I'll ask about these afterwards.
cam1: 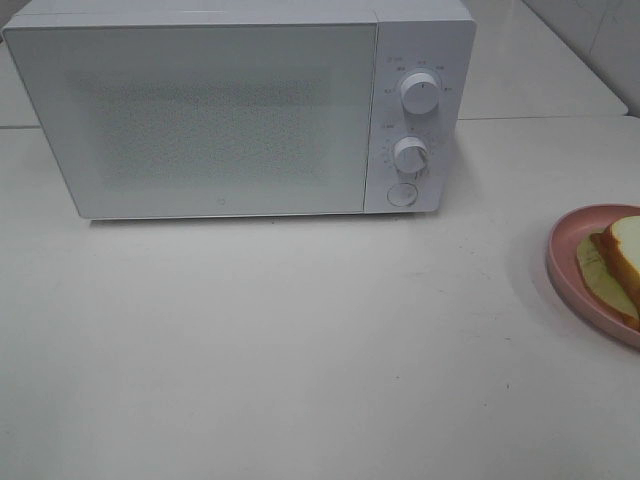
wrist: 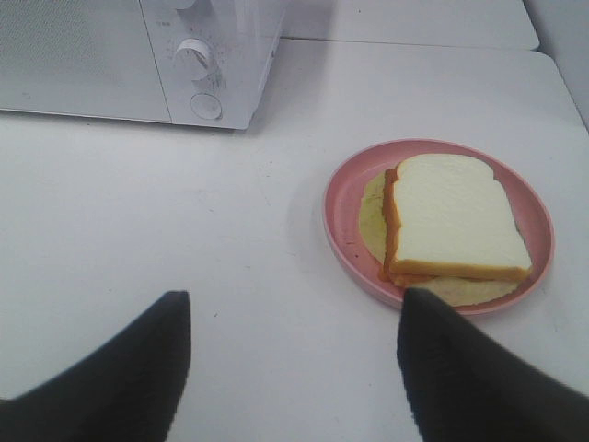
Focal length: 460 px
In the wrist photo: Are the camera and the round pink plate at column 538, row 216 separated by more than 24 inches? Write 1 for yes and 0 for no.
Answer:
0
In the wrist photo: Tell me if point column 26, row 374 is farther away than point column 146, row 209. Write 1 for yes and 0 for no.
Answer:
0
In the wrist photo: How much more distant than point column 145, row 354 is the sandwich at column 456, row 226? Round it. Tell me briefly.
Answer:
About 12 inches.
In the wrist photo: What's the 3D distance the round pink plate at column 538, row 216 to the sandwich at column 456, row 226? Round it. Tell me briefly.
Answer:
4 inches
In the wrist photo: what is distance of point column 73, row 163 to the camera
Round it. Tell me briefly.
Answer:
Around 21 inches.
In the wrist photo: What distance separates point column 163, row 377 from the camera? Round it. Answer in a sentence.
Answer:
I'd estimate 4 inches.
